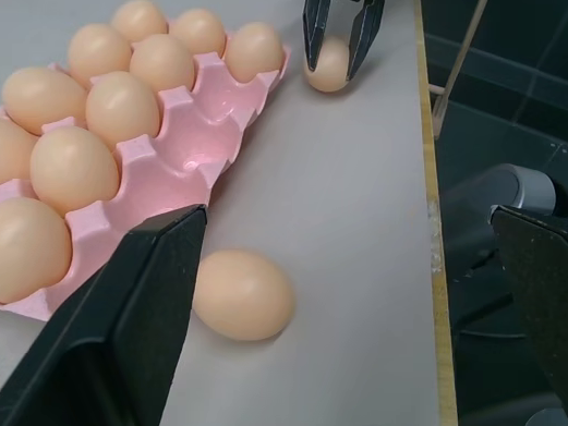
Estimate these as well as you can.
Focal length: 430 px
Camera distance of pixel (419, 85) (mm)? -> Around 324 mm.
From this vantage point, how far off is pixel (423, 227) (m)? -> It's 0.243 m away.
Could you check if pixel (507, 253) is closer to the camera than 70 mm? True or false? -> false
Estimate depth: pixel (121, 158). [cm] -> 22.4 cm.
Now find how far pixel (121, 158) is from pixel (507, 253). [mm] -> roughly 190 mm
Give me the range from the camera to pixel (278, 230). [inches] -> 9.4 in or so.
